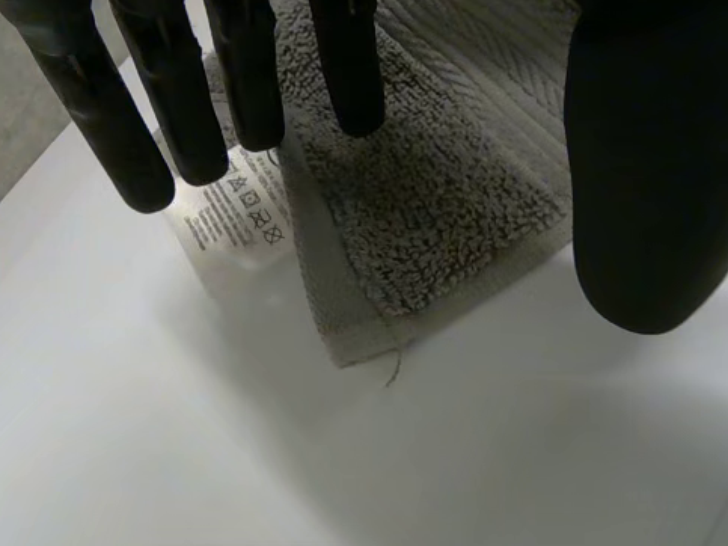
depth at the spot at pixel (55,423): 219 millimetres.
depth at the spot at pixel (82,187): 366 millimetres.
depth at the spot at pixel (56,180): 414 millimetres.
depth at the spot at pixel (134,254): 263 millimetres.
depth at the spot at pixel (76,239): 319 millimetres.
depth at the spot at pixel (44,400): 233 millimetres.
sensor-to-spot at pixel (61,165) distance: 435 millimetres.
